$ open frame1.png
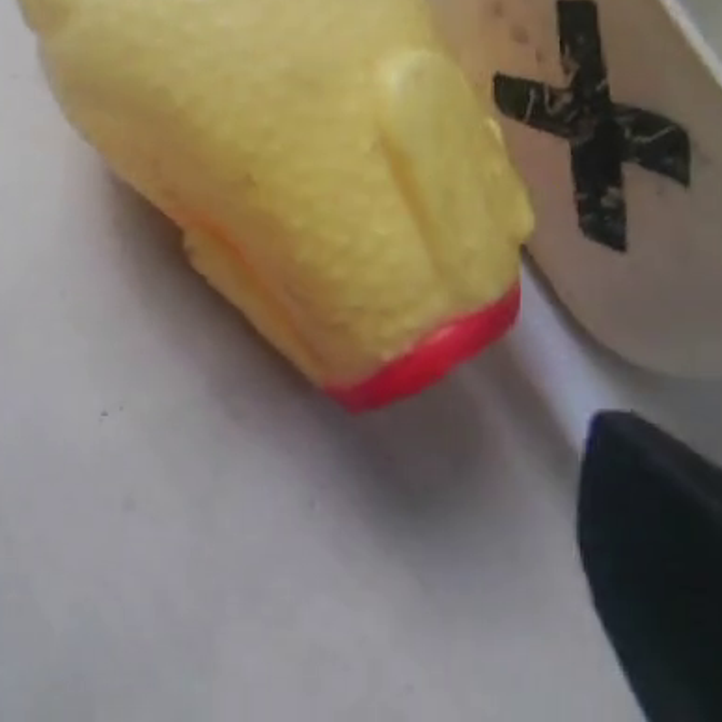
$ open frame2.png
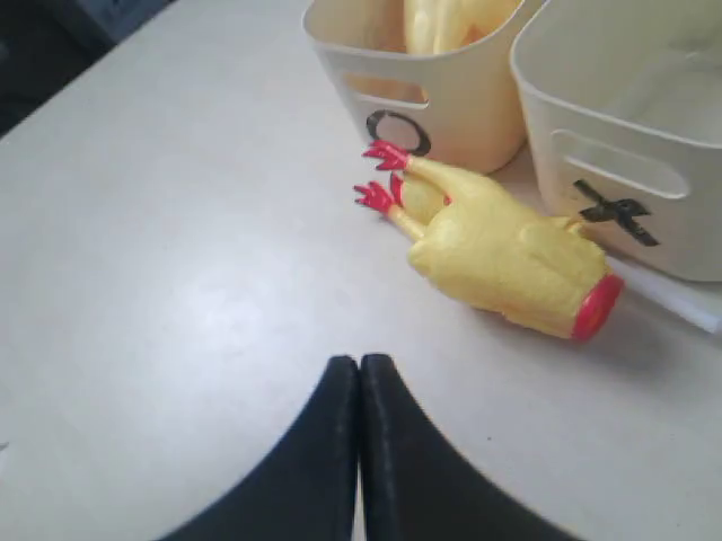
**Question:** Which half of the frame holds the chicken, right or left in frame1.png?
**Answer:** left

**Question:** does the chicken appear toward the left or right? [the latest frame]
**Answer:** right

